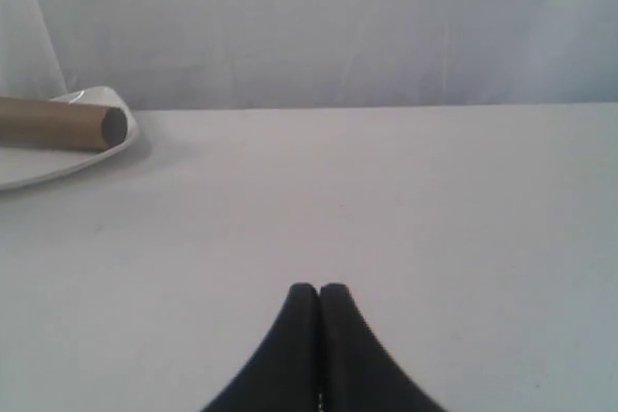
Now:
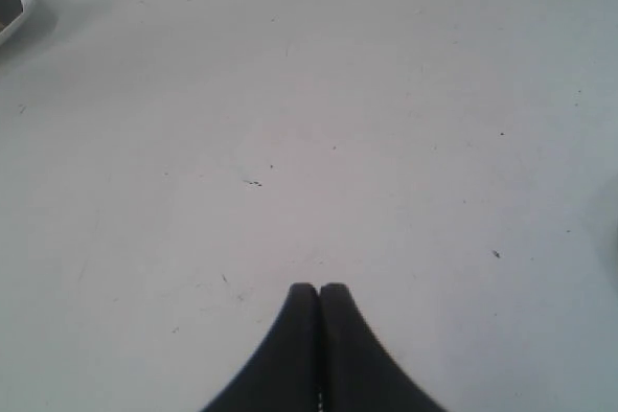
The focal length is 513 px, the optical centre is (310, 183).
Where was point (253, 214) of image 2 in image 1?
hidden
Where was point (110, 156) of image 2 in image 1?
[171, 294]
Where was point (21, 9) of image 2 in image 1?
[125, 137]
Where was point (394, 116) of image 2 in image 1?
[442, 331]
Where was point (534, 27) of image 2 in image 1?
[581, 281]
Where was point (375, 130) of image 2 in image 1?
[423, 340]
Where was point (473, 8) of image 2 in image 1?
[525, 246]
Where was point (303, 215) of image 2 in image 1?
hidden
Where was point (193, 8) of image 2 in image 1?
[273, 175]
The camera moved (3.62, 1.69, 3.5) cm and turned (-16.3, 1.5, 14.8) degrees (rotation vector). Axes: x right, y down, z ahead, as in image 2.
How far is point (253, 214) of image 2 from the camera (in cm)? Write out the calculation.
In image 1: hidden, so can't triangulate
Depth ~ 30.2 cm
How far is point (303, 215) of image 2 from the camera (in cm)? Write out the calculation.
In image 1: hidden, so can't triangulate
Depth ~ 29.3 cm
